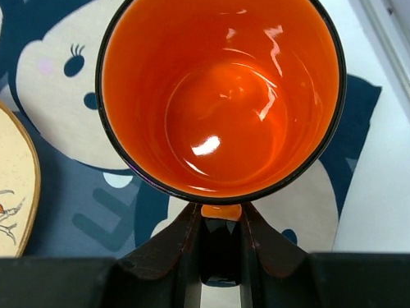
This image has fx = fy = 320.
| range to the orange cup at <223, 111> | 15.7 centimeters. |
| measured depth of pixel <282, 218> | 22.7 centimeters. |
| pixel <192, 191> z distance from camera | 10.9 centimeters. |
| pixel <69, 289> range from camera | 3.2 centimeters. |
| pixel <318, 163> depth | 23.2 centimeters. |
